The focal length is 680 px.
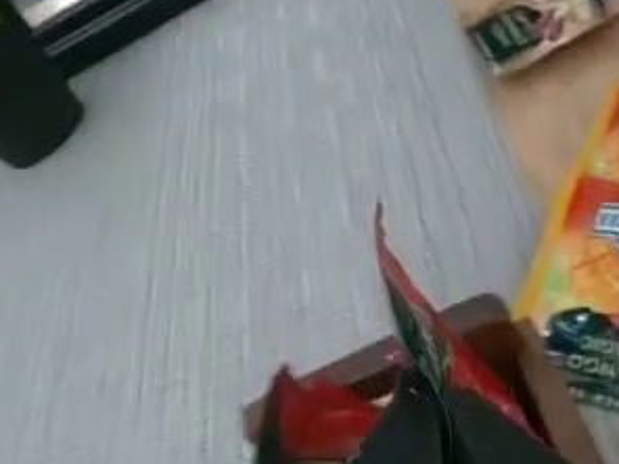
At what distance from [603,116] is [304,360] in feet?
0.461

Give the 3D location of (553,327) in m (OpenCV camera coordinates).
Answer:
(0.076, 0.030, 0.205)

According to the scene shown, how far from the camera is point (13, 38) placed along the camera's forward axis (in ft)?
1.365

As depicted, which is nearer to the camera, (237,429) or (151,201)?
(237,429)

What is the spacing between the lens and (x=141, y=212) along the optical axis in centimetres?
36.5

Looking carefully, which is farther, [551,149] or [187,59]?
[187,59]

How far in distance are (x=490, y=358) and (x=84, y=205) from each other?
30.0 centimetres

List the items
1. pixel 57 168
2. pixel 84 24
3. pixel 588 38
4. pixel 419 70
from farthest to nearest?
pixel 84 24, pixel 57 168, pixel 419 70, pixel 588 38

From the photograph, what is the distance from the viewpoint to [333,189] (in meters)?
0.302

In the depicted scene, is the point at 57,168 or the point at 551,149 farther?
the point at 57,168

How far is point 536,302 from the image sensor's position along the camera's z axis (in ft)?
0.698

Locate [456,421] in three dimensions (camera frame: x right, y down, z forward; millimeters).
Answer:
(19, 25, 86)

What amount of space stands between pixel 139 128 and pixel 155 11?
4.55 inches

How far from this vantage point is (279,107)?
1.191ft

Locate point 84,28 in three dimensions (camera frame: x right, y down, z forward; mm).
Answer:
(-161, -147, 517)

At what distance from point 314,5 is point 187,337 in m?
0.224

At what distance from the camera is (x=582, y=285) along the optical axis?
207 mm

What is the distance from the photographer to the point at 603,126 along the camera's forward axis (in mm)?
237

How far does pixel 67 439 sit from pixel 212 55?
0.821 feet

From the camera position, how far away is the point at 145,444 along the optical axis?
26.3 centimetres

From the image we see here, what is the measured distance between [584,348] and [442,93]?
149 mm

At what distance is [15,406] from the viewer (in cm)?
31.6

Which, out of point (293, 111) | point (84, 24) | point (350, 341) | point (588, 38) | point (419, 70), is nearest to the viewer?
point (350, 341)
